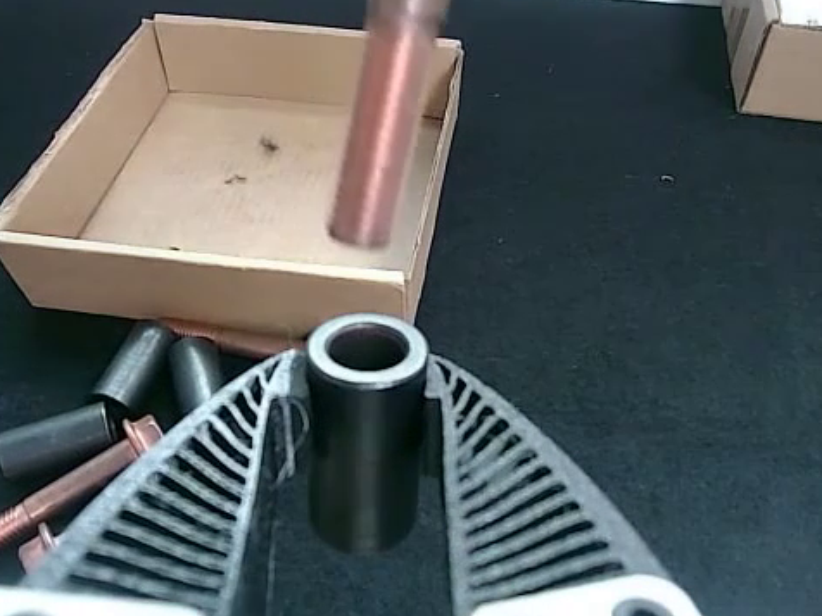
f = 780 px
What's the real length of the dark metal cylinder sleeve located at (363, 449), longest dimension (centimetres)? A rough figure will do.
4 cm
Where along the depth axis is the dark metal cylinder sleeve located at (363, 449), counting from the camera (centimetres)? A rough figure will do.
12 cm
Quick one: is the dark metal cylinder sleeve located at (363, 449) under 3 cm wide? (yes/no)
yes
